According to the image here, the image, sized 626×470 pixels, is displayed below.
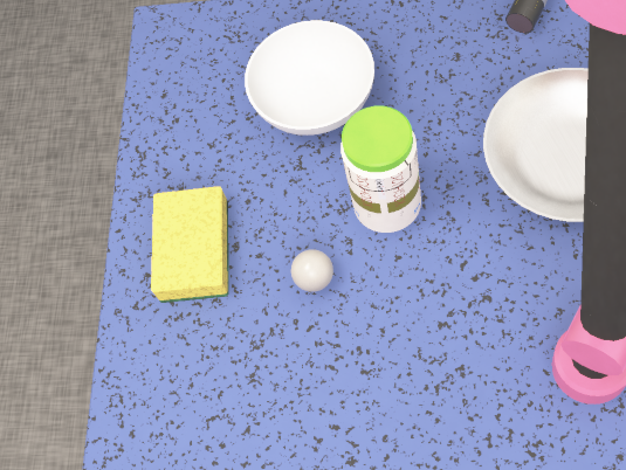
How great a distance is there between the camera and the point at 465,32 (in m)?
1.081

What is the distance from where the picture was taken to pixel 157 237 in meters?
0.985

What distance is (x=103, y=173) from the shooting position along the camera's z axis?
72.42 inches

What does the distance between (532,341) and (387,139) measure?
9.55 inches

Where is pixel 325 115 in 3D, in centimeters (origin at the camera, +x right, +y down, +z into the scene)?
(1.4, -13.3, 105.5)

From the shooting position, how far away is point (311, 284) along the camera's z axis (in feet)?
3.085

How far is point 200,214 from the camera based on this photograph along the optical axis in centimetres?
98.9

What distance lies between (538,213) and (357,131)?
0.203 metres

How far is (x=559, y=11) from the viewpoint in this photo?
1.075m

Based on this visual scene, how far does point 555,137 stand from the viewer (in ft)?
3.289

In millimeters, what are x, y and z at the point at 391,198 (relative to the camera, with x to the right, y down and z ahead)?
(75, -35, 914)

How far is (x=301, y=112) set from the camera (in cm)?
106.1

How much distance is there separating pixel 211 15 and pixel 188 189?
0.844 ft

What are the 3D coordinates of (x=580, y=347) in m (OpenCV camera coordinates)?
(0.220, 0.093, 0.781)

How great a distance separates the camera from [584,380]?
0.857m

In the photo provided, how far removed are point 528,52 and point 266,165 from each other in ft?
1.042
